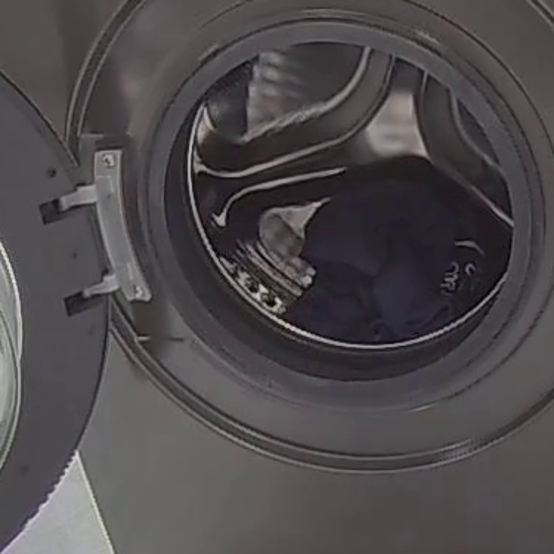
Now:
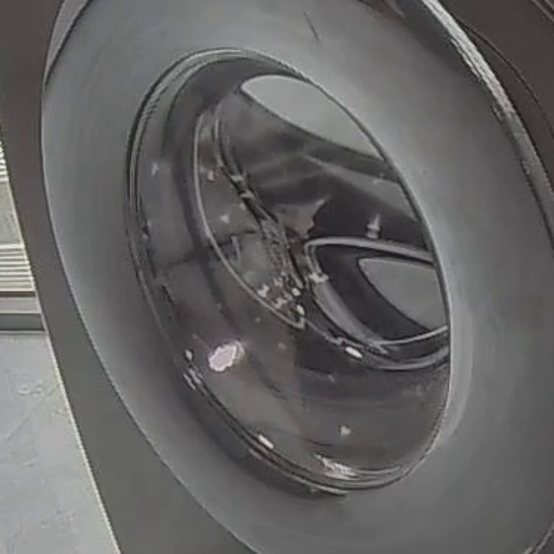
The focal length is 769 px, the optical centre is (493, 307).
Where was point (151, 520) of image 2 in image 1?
[146, 524]
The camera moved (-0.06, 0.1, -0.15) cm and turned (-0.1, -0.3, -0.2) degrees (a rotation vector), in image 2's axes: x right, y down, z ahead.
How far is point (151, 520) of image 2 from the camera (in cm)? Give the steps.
Same point in image 1: (146, 524)
Lens distortion: too large to triangulate
Depth ≈ 73.9 cm
